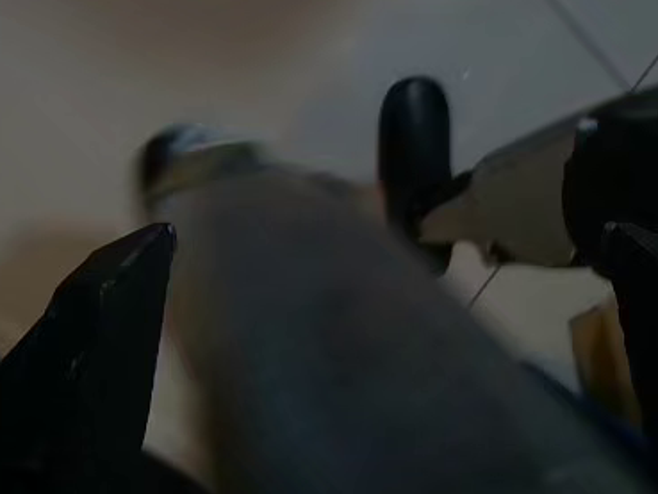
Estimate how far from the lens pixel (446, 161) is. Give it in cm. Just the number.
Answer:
68.2
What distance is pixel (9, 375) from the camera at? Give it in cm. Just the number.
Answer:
7.7
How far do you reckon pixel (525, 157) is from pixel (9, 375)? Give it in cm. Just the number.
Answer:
35.8
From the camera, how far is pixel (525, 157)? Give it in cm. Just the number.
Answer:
39.9
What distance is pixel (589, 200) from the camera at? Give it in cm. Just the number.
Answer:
33.6
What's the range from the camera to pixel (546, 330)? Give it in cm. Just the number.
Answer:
79.0
